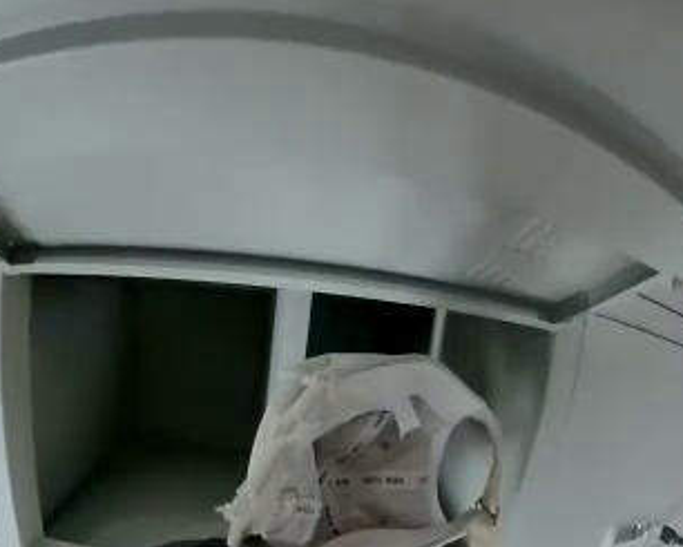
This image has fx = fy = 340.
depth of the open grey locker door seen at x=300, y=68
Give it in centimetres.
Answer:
It's roughly 9.9 cm from the lens.
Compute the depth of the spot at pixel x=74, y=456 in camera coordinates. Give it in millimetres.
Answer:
251 mm or so.
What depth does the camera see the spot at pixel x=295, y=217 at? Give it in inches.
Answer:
Roughly 7.0 in.
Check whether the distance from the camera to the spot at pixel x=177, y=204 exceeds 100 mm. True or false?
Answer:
true
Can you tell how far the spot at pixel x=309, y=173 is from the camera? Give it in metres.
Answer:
About 0.145 m from the camera.
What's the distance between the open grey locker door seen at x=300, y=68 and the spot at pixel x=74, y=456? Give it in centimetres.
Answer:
Roughly 40.2 cm in a straight line.
